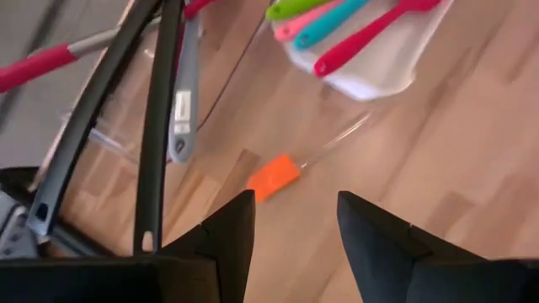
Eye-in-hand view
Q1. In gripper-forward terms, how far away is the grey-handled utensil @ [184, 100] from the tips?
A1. 13.0 cm.

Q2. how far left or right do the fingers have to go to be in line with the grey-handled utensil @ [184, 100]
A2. 8.3 cm to the left.

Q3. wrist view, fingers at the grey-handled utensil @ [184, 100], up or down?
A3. Up.

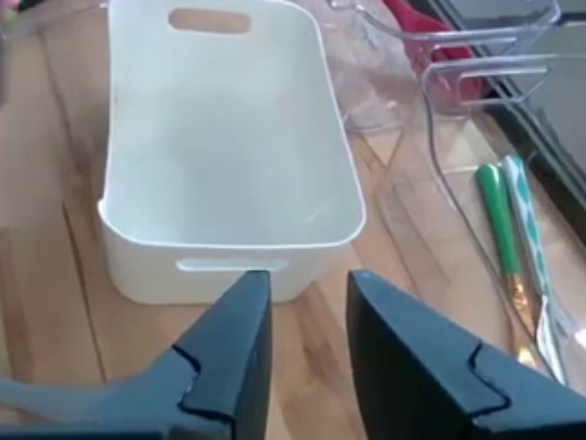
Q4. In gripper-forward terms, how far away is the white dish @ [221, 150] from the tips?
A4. 31.1 cm.

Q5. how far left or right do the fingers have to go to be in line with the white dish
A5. 4.1 cm to the left.

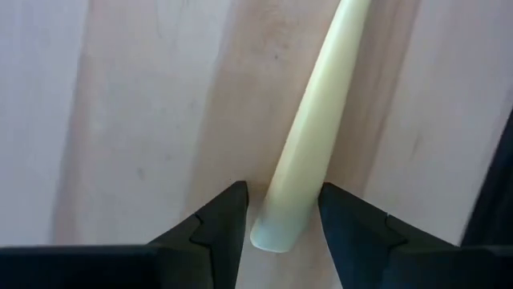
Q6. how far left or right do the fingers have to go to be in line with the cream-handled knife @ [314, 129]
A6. 1.1 cm to the right.

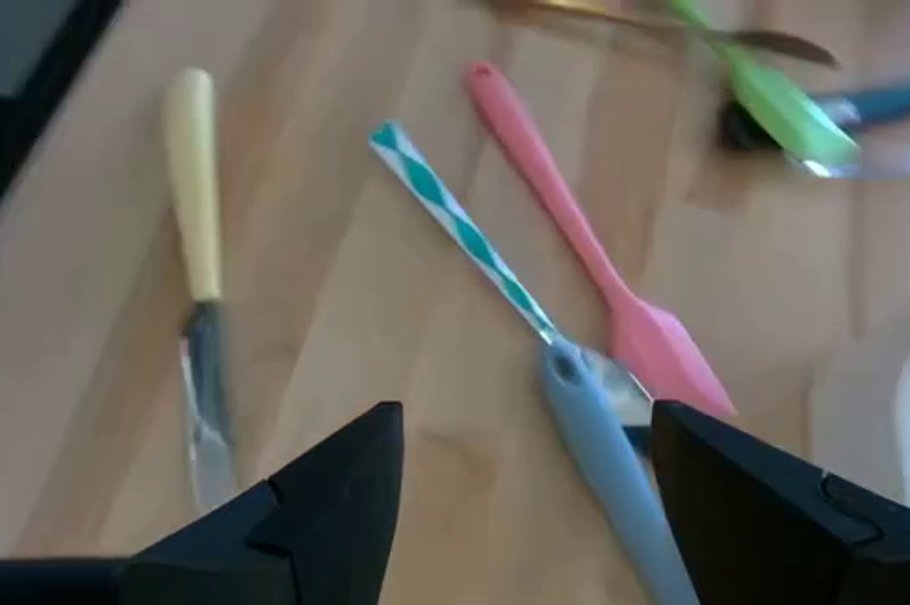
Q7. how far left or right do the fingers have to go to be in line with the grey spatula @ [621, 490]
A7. 4.2 cm to the right.

